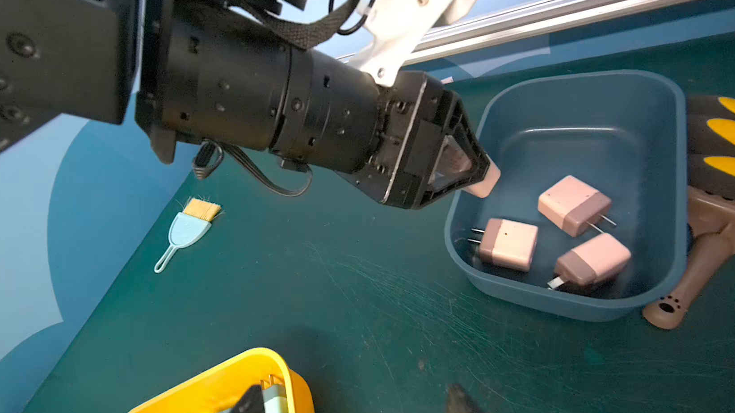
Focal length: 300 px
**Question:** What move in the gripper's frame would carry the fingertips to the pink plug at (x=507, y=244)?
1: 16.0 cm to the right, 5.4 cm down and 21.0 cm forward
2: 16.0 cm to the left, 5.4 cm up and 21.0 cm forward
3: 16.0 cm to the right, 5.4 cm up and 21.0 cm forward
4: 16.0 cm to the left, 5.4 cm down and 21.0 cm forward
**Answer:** 1

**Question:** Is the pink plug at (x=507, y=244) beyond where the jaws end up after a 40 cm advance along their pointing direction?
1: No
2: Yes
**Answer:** 1

